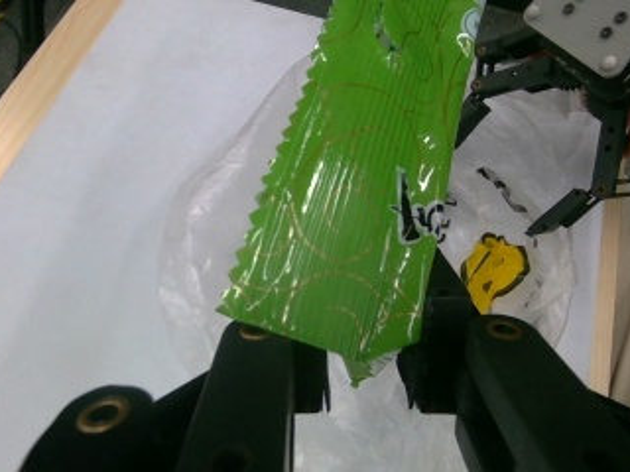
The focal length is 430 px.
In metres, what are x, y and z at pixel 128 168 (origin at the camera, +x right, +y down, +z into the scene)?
(-0.161, -0.059, 0.368)

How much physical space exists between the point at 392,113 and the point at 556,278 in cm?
29.7

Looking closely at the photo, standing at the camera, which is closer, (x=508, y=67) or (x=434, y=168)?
(x=434, y=168)

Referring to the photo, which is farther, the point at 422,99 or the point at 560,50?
the point at 560,50

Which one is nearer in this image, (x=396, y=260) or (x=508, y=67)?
(x=396, y=260)

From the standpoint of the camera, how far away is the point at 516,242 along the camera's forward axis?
1.053 ft

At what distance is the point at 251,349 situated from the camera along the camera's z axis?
0.227ft

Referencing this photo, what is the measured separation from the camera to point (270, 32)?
432mm

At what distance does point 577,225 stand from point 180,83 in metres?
0.385

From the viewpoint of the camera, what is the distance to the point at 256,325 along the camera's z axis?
0.074 meters

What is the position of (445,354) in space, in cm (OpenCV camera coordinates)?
(2.4, 2.2, 7.9)

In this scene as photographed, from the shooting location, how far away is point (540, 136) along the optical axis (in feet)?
1.236

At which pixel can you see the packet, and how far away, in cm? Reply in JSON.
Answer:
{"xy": [355, 187], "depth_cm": 7.9}

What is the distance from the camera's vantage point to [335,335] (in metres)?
0.076

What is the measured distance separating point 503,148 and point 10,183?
0.420 meters

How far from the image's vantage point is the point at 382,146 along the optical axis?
0.082 metres

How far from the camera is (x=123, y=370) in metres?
0.310

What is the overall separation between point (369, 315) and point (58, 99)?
42.1cm
